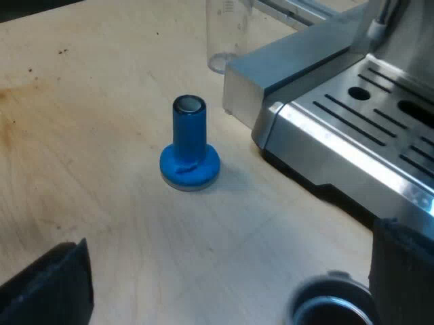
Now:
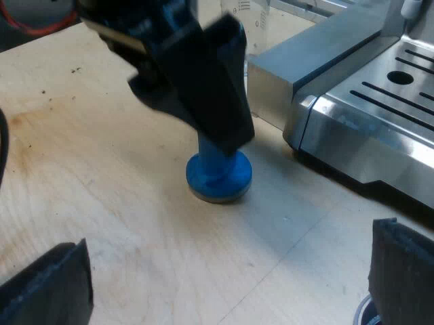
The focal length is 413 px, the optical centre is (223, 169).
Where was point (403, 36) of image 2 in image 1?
[368, 55]
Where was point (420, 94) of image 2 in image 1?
[374, 110]
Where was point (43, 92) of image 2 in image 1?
[30, 70]
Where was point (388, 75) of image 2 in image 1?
[349, 90]
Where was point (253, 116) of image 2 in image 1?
[227, 113]
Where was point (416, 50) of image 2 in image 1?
[378, 69]
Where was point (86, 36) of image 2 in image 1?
[75, 18]
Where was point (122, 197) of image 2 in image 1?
[98, 178]
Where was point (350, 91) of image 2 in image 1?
[313, 102]
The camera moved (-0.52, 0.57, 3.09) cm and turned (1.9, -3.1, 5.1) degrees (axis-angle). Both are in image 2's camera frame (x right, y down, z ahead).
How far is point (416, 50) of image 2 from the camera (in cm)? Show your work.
Match in image 1: (378, 69)
Lens distortion: small
Corrected for the turn = (378, 69) rotated by (-1.9, 3.1, -5.1) degrees = (394, 67)
Shift in x = 394 - 416 = -22 px
Pixels from centre = 394 - 223 = 171 px
Depth = (focal length × move right - pixels from centre × move ahead) / shift = (413 × (-0.52) - 171 × 3.09) / (-22) = (-214.76 - 528.39) / (-22) = -743.15 / (-22) = 33.8 cm
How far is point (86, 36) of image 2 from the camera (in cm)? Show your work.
Match in image 1: (75, 18)
Lens distortion: small
Corrected for the turn = (75, 18) rotated by (-1.9, 3.1, -5.1) degrees = (89, 48)
Shift in y = 48 - 36 = 12 px
Pixels from centre = 48 - 169 = -121 px
Depth = (focal length × move down - pixels from centre × move ahead) / shift = (413 × 0.57 - (-121) × 3.09) / 12 = (235.41 - (-373.89)) / 12 = 609.3 / 12 = 50.8 cm
